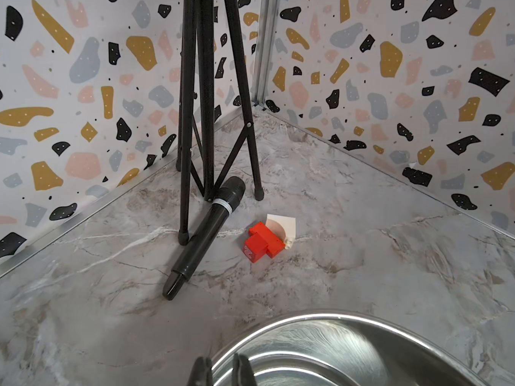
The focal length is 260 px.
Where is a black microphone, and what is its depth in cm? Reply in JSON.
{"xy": [229, 196], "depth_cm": 43.8}
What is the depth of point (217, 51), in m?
0.539
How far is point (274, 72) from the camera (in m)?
0.659
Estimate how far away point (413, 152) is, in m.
0.553
